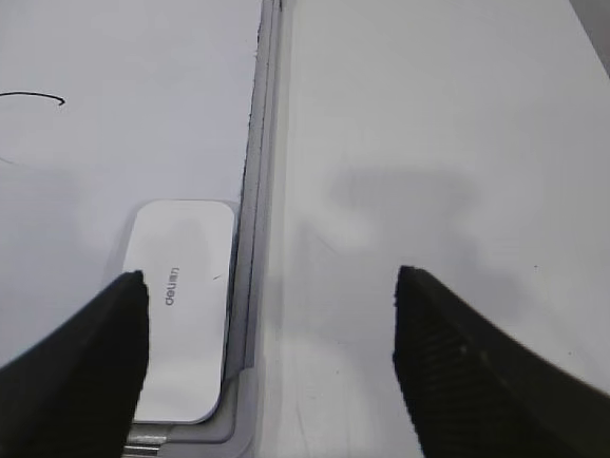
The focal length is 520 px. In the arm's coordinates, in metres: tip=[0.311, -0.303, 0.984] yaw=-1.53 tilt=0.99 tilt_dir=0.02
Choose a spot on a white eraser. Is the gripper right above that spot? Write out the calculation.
White eraser: at (179, 246)
Spot straight below the gripper: (254, 424)
Error right in the picture ≈ -0.044 m
Error up in the picture ≈ 0.096 m
Picture right, in the arm's axes = (cos(yaw), sin(yaw)) = (cos(-1.53), sin(-1.53)) = (0.041, -0.999)
Picture up, in the arm's axes = (-sin(yaw), cos(yaw)) = (0.999, 0.041)
Move = error right × picture right + error up × picture up = -0.044 × (0.041, -0.999) + 0.096 × (0.999, 0.041) = (0.094, 0.048) m
Target = tip + move = (0.311, -0.303) + (0.094, 0.048) = (0.405, -0.255) m
Distance to move = √(0.094² + 0.048²) = 0.106 m
Lined up (within 0.02 m)? 0.106 ≥ 0.02, so no
